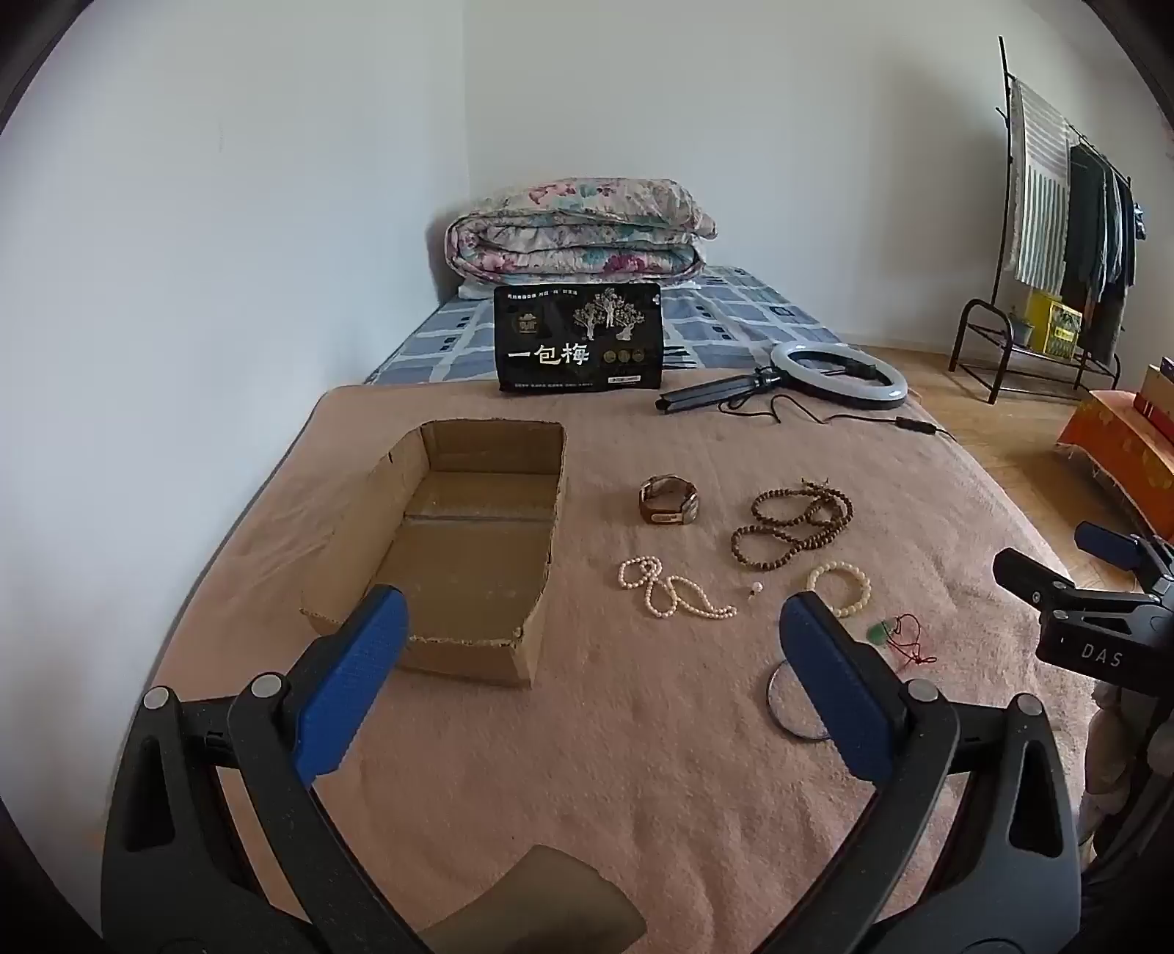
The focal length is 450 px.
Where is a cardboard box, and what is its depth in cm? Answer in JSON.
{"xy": [454, 518], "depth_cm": 42.2}
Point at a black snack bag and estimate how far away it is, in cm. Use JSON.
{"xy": [556, 336], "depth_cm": 61.3}
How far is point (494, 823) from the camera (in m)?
0.200
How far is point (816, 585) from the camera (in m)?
0.341
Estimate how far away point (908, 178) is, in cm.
130.6
